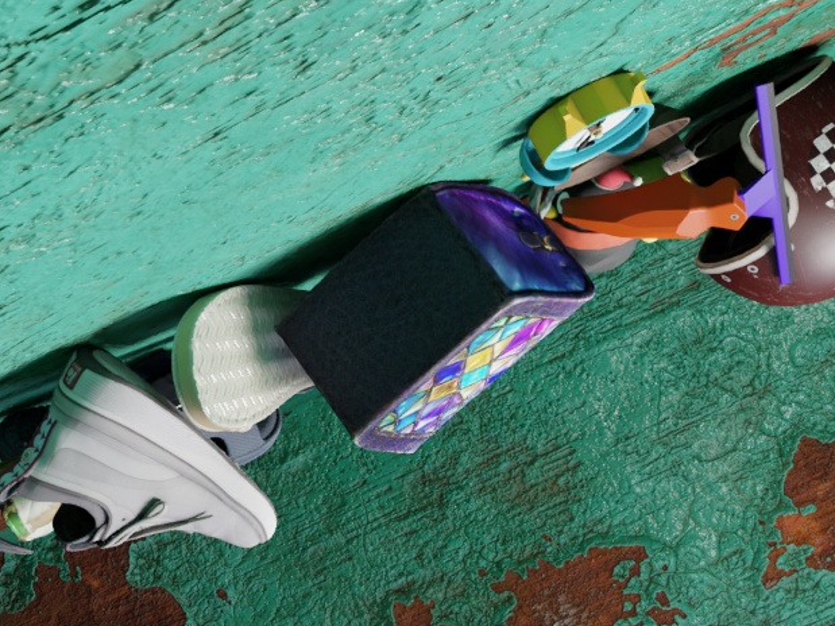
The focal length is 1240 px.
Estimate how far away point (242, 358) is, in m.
0.95
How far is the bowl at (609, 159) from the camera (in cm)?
98.8
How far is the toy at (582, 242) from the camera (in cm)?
114.9
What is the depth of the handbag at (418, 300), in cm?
99.1
